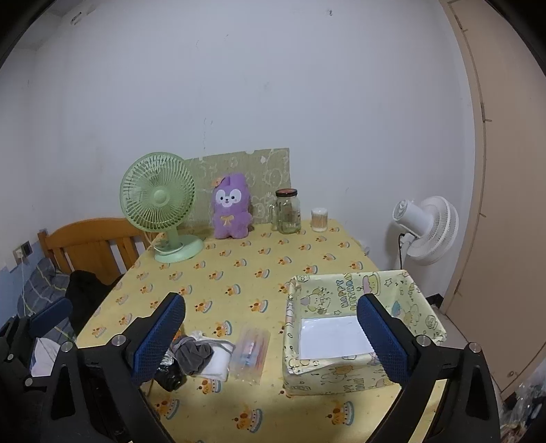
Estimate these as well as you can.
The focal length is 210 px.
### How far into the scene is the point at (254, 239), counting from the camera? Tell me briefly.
27.0 inches or so.

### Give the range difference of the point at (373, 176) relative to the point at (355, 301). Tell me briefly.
Looks like 18.3 inches.

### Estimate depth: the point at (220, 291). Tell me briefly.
The camera is 17.5 inches from the point at (220, 291).

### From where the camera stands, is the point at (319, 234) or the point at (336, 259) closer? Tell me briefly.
The nearer one is the point at (336, 259).

